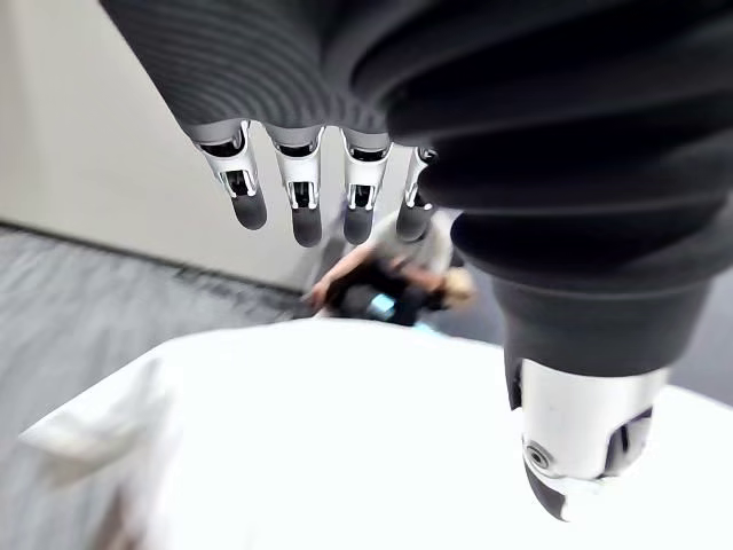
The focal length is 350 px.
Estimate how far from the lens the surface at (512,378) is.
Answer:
The surface at (512,378) lies at roughly 115 millimetres from the camera.
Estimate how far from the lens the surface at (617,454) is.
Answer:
The surface at (617,454) lies at roughly 119 millimetres from the camera.
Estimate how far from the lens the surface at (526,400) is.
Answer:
The surface at (526,400) lies at roughly 114 millimetres from the camera.
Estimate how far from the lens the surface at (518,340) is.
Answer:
The surface at (518,340) lies at roughly 95 millimetres from the camera.
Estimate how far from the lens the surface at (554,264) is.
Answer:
The surface at (554,264) lies at roughly 62 millimetres from the camera.
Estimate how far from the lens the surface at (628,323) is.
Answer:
The surface at (628,323) lies at roughly 71 millimetres from the camera.
